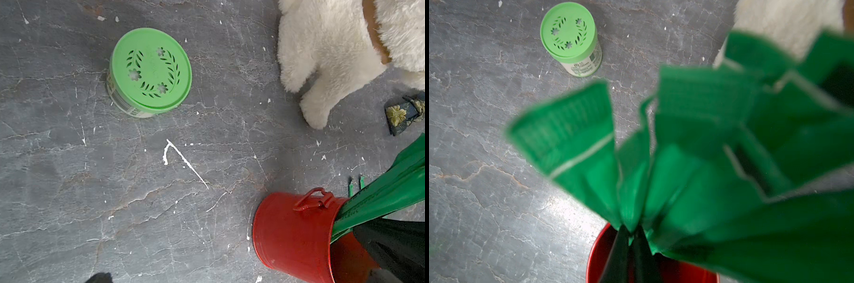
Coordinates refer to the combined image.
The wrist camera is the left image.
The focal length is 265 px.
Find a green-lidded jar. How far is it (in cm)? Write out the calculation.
Location: (150, 71)
Edges: (109, 67), (192, 80)
Size in pixels = sqrt((192 - 109)^2 + (80 - 67)^2) = 84 px
Physical size ≈ 6.9 cm
Depth = focal length * physical size / size in pixels = 265 * 6.9 / 84 = 21.8 cm
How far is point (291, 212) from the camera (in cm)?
28.6
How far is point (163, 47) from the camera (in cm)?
23.1
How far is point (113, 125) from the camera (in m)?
0.247
